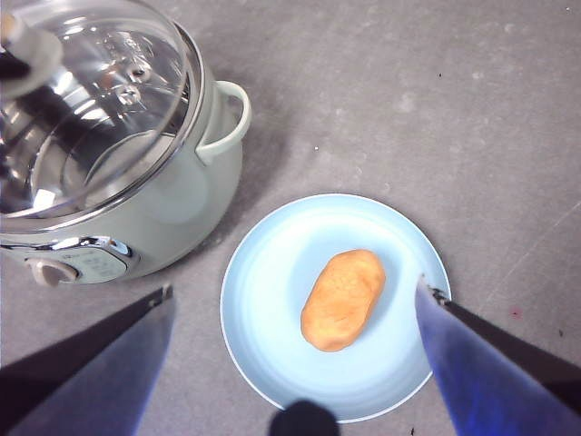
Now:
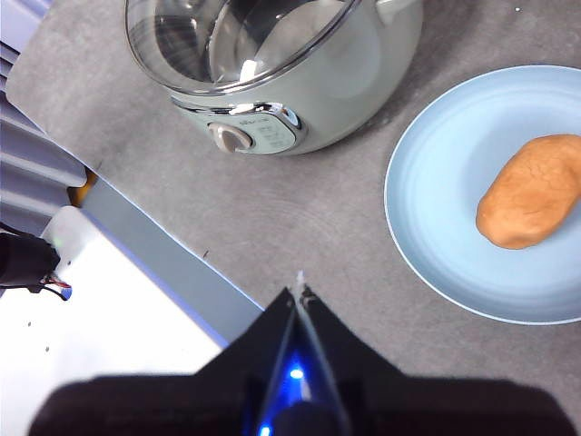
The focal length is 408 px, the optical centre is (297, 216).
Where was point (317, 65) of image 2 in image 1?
[143, 201]
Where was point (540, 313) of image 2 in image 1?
[362, 408]
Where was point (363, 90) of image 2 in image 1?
[192, 218]
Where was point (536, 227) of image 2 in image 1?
[346, 331]
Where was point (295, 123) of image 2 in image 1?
[125, 252]
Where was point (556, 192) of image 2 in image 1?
[356, 299]
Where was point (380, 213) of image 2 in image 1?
[219, 330]
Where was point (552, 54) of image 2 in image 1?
[345, 184]
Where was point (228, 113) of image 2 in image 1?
[50, 248]
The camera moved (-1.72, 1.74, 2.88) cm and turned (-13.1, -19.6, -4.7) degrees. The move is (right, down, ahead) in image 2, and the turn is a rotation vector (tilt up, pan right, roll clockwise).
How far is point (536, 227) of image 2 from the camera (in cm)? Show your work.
Same point in image 1: (346, 331)
Lens distortion: small
Corrected for the turn = (346, 331) rotated by (13.1, 19.6, 4.7) degrees = (488, 250)
Parallax in x = 488 - 536 = -48 px
Pixels from centre = 488 - 297 = 191 px
Depth = (focal length * move right - pixels from centre * move ahead) / parallax = (408 * (-1.72) - 191 * 2.88) / (-48) = (-701.76 - 550.08) / (-48) = -1251.84 / (-48) = 26.1 cm
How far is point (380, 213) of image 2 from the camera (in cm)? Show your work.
Same point in image 1: (219, 330)
Lens distortion: small
Corrected for the turn = (219, 330) rotated by (13.1, 19.6, 4.7) degrees = (356, 232)
Parallax in x = 356 - 380 = -24 px
Pixels from centre = 356 - 297 = 59 px
Depth = (focal length * move right - pixels from centre * move ahead) / parallax = (408 * (-1.72) - 59 * 2.88) / (-24) = (-701.76 - 169.92) / (-24) = -871.68 / (-24) = 36.3 cm
